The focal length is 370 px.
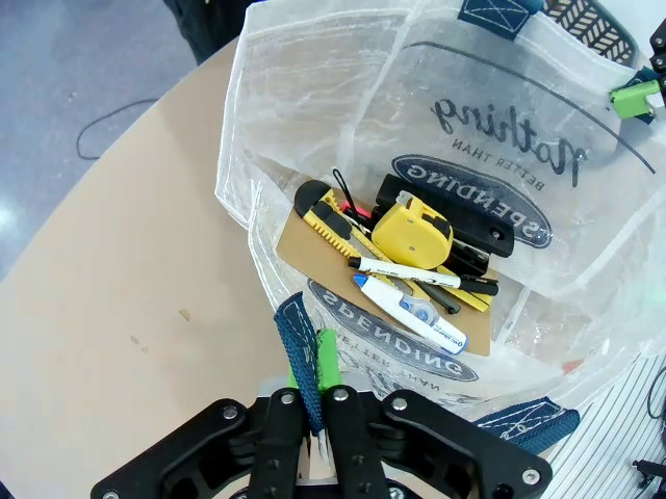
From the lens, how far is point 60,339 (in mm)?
315

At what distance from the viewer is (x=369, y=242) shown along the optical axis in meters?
0.218

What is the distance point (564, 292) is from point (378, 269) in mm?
141

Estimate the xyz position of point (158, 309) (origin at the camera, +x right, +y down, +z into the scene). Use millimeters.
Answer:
(-175, 39, 332)

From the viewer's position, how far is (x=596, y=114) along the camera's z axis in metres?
0.146

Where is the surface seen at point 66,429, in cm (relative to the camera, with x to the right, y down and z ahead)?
(-29.6, 17.4, 30.3)

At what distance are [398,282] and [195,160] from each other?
0.253 m

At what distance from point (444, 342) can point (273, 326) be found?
0.179m

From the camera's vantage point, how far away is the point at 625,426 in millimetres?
384

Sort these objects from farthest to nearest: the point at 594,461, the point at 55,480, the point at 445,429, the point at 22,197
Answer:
the point at 22,197 → the point at 594,461 → the point at 55,480 → the point at 445,429

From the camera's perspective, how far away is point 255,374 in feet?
1.102

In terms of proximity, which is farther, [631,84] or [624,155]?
[624,155]

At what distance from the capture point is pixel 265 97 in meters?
0.189

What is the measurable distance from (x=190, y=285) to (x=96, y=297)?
0.106 m

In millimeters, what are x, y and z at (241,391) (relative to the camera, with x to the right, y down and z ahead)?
(-93, 115, 332)

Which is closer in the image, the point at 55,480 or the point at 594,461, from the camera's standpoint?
the point at 55,480

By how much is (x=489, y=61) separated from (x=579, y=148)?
6.9cm

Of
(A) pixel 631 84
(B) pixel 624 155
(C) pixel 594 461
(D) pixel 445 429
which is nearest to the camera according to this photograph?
(D) pixel 445 429

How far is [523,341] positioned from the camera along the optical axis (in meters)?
0.252

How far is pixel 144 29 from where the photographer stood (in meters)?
1.333

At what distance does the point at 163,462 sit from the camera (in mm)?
80

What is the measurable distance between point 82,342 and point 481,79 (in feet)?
1.328
